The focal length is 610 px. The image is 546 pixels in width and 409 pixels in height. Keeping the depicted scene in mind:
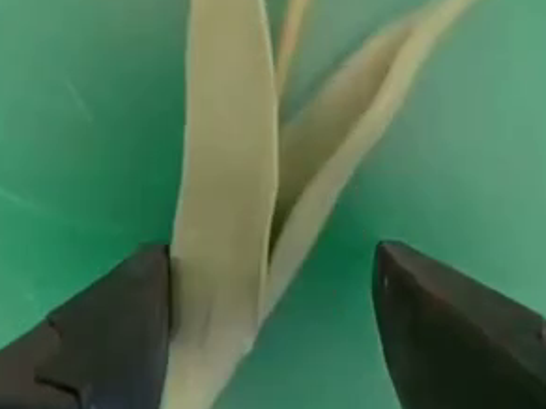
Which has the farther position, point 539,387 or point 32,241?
point 32,241

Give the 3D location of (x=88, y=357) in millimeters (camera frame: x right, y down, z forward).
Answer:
(-20, 17, 65)

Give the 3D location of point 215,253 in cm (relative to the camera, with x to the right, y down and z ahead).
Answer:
(-1.0, 0.8, 10.6)

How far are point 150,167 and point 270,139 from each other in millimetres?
23

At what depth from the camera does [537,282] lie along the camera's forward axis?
122mm

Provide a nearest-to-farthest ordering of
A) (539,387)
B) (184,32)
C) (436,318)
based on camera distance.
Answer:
(539,387), (436,318), (184,32)

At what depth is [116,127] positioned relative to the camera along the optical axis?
0.351 ft

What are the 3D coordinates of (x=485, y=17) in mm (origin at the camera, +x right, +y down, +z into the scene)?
(38, -34, 112)

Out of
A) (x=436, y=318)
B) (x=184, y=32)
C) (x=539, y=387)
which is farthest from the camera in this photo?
(x=184, y=32)

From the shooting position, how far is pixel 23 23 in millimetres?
101

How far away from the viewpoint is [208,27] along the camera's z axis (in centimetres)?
10.3

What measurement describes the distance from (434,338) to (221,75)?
0.176ft

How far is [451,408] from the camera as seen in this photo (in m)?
0.083

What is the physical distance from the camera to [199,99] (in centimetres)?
10.4

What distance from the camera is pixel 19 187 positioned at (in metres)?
0.107

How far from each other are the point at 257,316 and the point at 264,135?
0.032m

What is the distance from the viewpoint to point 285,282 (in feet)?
0.368

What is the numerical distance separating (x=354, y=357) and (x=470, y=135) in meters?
0.048

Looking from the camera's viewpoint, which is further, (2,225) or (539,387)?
(2,225)

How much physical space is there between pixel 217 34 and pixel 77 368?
6.2cm

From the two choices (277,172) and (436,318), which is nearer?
(436,318)

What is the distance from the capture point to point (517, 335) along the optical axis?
0.243 ft
